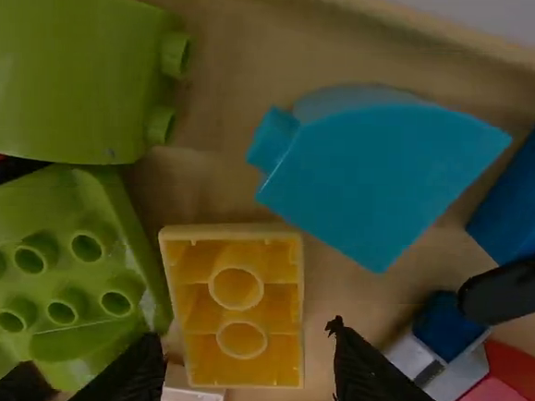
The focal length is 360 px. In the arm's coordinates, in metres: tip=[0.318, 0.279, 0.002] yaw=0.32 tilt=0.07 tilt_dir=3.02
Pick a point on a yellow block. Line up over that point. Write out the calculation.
Yellow block: at (289, 337)
Going straight down, the gripper lands at: (249, 349)
Offset right in the picture ~ 0.011 m
Offset up in the picture ~ 0.003 m
Picture right, in the arm's axes = (cos(yaw), sin(yaw)) = (cos(0.32), sin(0.32)) = (0.949, 0.315)
Picture up, in the arm's axes = (-sin(yaw), cos(yaw)) = (-0.315, 0.949)
Move = offset right * picture right + offset up * picture up = 0.011 * (0.949, 0.315) + 0.003 * (-0.315, 0.949) = (0.009, 0.006) m
Target = tip + move = (0.318, 0.279) + (0.009, 0.006) = (0.327, 0.285) m
Distance to move = sqrt(0.009**2 + 0.006**2) = 0.011 m
Lined up already (within 0.02 m)? 0.011 < 0.02, so yes
